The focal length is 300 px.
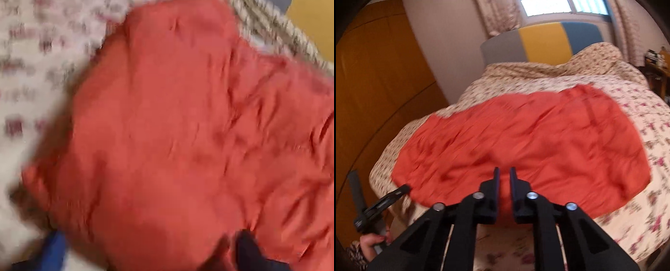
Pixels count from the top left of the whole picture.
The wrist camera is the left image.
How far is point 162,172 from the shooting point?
0.12m

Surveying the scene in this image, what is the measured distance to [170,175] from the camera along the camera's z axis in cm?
12.1

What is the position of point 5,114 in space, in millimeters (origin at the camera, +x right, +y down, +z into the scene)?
(-122, -18, 203)

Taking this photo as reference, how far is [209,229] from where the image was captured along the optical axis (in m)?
0.11

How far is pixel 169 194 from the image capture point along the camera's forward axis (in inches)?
4.51

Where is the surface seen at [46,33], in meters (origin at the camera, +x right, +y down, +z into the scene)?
(-0.137, -0.121, 0.313)

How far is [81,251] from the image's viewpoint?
151mm

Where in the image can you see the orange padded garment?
[247, 156]

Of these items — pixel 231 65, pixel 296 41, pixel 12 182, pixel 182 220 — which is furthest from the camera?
pixel 296 41

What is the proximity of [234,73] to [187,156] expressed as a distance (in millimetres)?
75

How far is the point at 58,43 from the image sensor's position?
30.3cm

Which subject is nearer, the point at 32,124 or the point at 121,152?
the point at 121,152

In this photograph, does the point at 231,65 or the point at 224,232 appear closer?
the point at 224,232

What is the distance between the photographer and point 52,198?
0.12m

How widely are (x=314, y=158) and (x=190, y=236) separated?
9.3cm

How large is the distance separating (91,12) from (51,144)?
263mm

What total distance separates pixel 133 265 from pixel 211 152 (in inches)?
2.61

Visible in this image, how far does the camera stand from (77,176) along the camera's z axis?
0.12 metres
